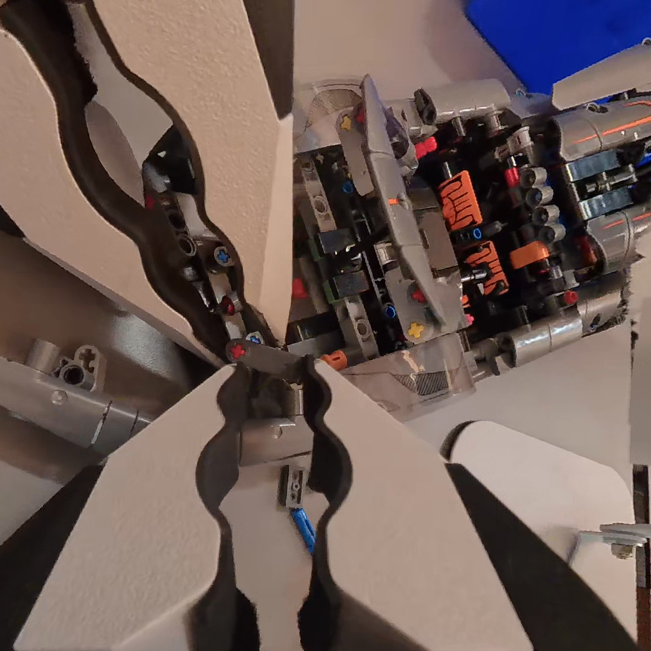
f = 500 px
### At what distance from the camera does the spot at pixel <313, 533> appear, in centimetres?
About 18.4 centimetres from the camera.

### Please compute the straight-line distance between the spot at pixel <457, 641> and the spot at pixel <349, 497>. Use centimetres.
roughly 2.9 centimetres

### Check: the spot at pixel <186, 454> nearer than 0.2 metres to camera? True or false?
True.

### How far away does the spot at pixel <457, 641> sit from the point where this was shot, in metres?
Its depth is about 0.060 metres.

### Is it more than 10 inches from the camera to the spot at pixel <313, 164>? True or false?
False.

